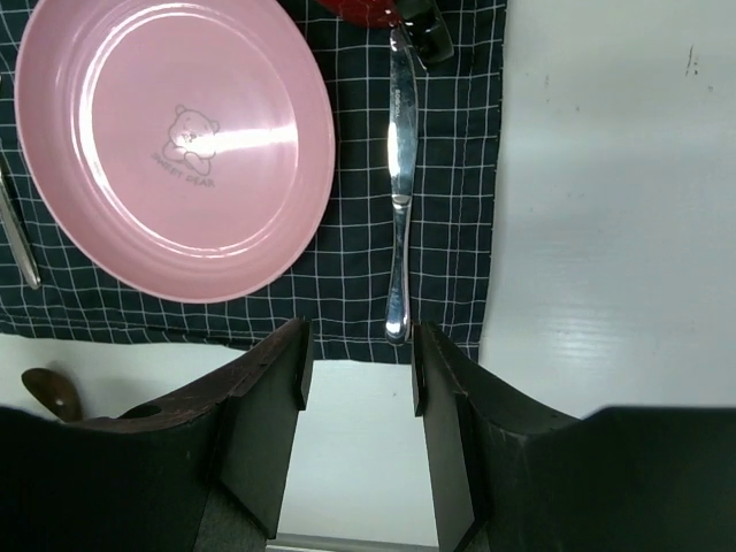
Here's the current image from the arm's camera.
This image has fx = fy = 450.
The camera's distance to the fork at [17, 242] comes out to 0.324 m.
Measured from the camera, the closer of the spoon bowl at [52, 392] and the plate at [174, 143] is the plate.
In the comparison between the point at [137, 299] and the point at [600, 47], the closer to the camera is the point at [600, 47].
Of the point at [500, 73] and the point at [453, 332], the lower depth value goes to the point at [500, 73].
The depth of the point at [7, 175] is 0.309 m.
